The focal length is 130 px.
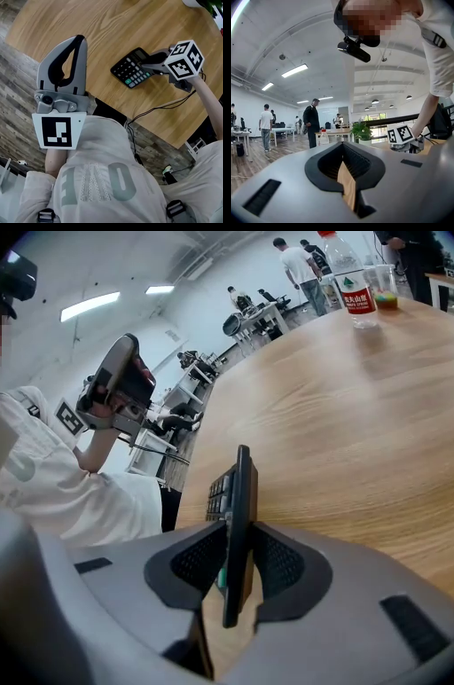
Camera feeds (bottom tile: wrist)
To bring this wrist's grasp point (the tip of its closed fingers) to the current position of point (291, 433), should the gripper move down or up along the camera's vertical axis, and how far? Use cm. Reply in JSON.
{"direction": "up", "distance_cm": 8.6}

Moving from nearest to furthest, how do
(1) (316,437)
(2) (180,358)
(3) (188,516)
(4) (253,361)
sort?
(1) (316,437) < (3) (188,516) < (4) (253,361) < (2) (180,358)

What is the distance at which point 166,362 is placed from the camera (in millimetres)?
3001

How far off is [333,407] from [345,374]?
7.8 cm

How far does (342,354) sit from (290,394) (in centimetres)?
14.0

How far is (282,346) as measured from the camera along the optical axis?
0.32 meters

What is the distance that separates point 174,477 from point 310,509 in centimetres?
229.1

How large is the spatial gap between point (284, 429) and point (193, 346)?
5.14m

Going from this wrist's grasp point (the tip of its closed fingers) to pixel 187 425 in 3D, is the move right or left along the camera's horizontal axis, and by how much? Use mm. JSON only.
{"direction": "left", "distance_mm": 714}

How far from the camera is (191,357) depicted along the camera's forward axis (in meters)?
2.84

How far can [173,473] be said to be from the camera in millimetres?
2248

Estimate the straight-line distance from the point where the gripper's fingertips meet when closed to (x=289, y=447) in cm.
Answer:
12.1

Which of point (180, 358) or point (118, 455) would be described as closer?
point (118, 455)

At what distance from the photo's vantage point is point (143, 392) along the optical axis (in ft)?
0.72

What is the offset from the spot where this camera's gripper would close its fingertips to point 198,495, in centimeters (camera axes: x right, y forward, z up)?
(-6.0, 15.6, -2.5)

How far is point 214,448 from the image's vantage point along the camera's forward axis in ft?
0.96

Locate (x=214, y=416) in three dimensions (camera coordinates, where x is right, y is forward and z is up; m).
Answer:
(-0.037, 0.369, 0.116)

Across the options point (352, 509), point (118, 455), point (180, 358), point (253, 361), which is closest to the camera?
point (352, 509)

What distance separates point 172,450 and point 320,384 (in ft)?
8.96

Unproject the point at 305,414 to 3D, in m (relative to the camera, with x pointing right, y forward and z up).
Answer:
(0.114, 0.172, 0.065)

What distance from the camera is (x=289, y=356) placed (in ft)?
0.87

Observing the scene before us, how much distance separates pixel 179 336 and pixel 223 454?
5.23 m

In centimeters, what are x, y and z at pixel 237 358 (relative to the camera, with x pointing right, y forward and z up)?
(21.5, 283.6, 243.6)

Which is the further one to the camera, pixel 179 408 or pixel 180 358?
pixel 180 358

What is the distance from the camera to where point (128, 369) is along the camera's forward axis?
0.17m

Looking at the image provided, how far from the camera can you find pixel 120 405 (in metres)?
0.19

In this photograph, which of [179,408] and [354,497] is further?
[179,408]
